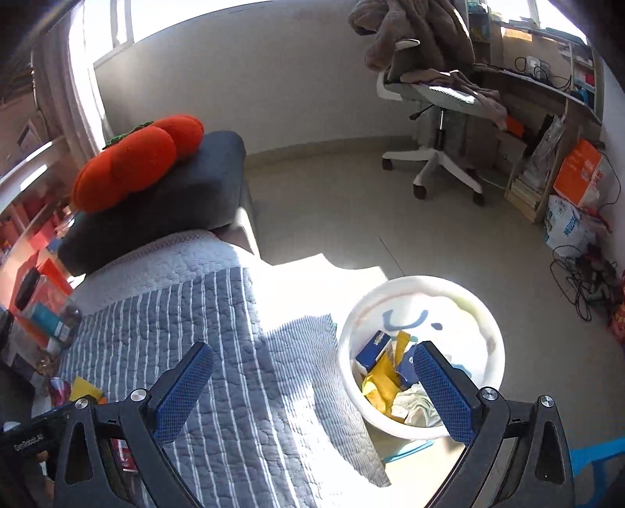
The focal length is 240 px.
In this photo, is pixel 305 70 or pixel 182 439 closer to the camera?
pixel 182 439

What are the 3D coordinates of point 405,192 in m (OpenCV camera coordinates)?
(0.411, -0.369, 0.983)

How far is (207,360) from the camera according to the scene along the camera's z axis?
0.325 ft

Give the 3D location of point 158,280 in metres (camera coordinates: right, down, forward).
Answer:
(-0.269, 0.010, 0.355)

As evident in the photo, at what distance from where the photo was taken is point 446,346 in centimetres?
30.3

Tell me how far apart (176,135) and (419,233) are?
2.592ft

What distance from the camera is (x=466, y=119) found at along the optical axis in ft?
3.192

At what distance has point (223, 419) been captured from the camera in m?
0.215

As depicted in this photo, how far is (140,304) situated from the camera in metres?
0.318

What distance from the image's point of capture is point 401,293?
0.283 meters

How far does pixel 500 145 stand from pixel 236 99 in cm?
169.1

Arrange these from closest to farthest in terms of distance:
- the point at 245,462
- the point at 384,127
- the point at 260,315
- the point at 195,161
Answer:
1. the point at 245,462
2. the point at 260,315
3. the point at 195,161
4. the point at 384,127

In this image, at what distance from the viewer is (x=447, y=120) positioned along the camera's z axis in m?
1.019

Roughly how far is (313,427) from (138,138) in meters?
0.528

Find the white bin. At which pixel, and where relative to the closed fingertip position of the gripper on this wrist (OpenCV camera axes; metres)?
(463, 331), offset (0.193, 0.037, 0.134)

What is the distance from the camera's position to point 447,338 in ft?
0.982

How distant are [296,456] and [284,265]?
58.8 centimetres

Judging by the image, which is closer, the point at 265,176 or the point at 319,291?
the point at 319,291
